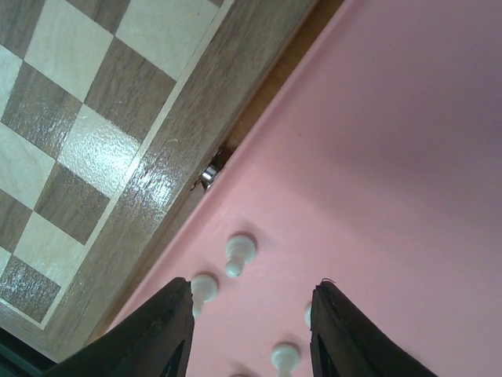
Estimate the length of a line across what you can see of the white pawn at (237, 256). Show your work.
True size ≈ 1.5 cm
Edge pixels: (227, 256), (255, 256)
Size in pixels = 255 - 227 = 28 px
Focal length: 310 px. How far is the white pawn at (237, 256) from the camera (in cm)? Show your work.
Depth = focal length · true size / size in pixels = 310 · 1.5 / 28 = 16.6 cm
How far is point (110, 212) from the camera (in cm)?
14.1
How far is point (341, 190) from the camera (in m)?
0.143
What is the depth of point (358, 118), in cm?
13.3
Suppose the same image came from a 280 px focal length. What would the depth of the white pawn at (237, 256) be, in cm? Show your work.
Depth = focal length · true size / size in pixels = 280 · 1.5 / 28 = 15.0 cm
